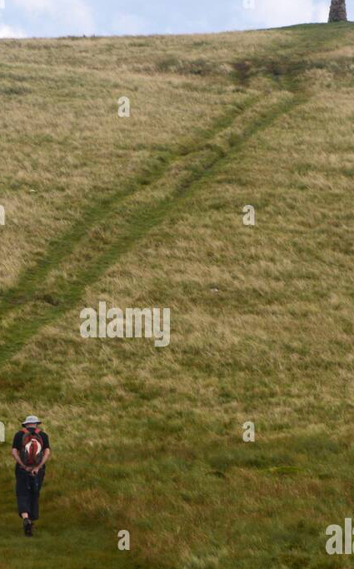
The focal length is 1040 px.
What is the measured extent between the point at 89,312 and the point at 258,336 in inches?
240

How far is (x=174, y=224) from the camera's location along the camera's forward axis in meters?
44.3

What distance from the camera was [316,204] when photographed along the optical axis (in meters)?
46.5

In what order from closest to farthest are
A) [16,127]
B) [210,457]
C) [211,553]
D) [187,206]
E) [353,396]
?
1. [211,553]
2. [210,457]
3. [353,396]
4. [187,206]
5. [16,127]

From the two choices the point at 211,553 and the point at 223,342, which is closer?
the point at 211,553

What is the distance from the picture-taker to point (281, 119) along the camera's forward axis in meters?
61.3

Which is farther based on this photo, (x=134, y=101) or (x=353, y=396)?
(x=134, y=101)

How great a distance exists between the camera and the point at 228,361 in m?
31.1

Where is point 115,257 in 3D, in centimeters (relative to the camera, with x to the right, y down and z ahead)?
(-244, -108, 4132)

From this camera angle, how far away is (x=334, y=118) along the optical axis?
2382 inches

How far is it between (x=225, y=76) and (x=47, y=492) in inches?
2259

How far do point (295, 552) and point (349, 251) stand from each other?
2399 centimetres

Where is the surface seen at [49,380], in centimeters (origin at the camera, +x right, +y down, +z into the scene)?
(-373, 280, 3023)

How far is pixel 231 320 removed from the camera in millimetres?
34360

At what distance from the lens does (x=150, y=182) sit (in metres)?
51.1

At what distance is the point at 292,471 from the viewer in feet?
74.2

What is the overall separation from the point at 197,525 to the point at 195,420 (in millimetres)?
6797

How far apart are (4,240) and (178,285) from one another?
9.19 m

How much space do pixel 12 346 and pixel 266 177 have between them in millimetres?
20717

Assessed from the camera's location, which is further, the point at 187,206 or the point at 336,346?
the point at 187,206

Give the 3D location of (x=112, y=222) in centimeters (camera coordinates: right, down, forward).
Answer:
(-279, -264, 4493)

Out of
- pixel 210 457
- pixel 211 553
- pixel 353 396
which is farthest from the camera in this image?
pixel 353 396

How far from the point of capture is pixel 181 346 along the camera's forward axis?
32682 millimetres
